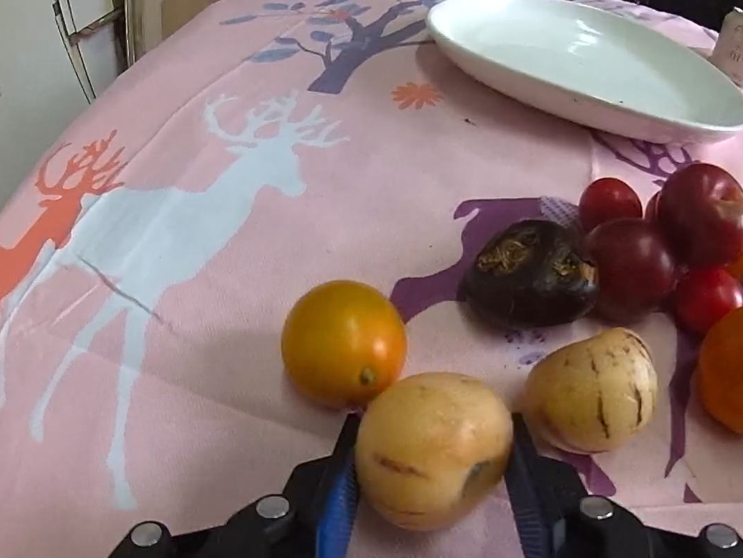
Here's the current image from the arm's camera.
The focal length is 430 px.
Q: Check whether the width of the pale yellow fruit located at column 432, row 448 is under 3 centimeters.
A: No
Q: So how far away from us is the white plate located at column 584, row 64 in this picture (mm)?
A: 283
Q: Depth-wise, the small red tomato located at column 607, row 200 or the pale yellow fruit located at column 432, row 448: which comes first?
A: pale yellow fruit
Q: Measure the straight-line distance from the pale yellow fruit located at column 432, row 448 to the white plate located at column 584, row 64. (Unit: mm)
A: 325
